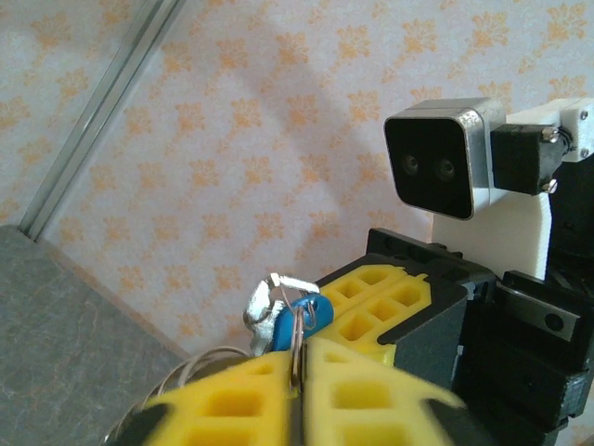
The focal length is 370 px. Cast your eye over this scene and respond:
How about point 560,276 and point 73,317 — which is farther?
point 73,317

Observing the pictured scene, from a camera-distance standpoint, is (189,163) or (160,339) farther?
(160,339)

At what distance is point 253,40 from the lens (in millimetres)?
564

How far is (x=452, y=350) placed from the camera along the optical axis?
127 mm

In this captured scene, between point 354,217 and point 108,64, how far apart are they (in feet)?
1.51

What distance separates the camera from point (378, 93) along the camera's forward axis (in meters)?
0.55

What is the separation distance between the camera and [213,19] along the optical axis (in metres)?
0.56

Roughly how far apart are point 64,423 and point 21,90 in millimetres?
424

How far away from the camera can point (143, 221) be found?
2.148ft

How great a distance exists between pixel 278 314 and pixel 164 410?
0.06 metres

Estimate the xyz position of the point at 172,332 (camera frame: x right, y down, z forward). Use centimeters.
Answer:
(-22.9, 20.6, 69.4)

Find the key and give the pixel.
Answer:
(299, 319)

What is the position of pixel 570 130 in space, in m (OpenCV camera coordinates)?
(0.100, -0.034, 0.130)

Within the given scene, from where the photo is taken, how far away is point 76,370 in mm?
503

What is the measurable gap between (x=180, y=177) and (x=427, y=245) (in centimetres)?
53.1

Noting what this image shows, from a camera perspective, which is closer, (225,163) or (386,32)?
(386,32)

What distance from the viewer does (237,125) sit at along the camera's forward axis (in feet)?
1.95

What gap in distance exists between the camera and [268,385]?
0.231 feet
